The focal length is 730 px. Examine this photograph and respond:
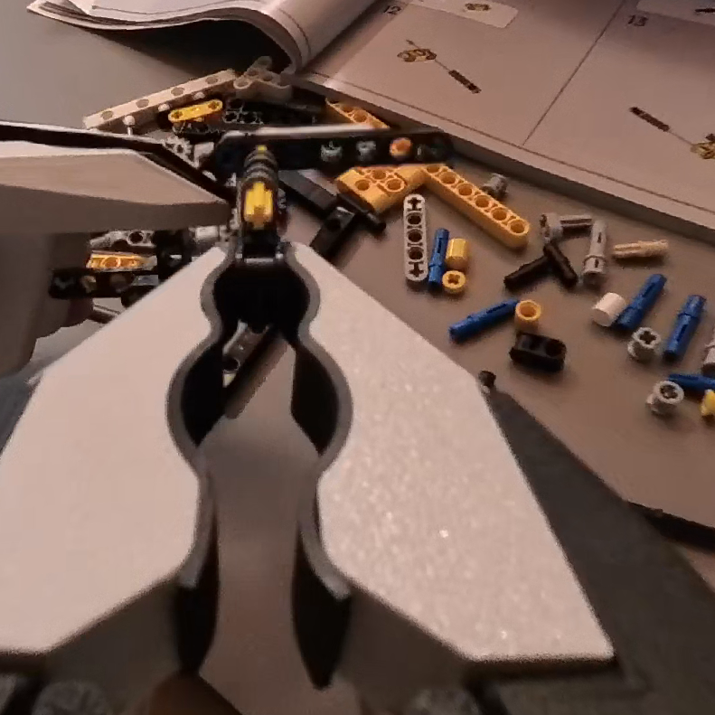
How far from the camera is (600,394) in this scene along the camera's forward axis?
9.01 inches

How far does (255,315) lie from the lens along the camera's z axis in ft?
0.427

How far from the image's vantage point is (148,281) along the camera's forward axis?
21.3cm

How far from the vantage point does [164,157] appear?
0.170 metres

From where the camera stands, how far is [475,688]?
0.218 ft
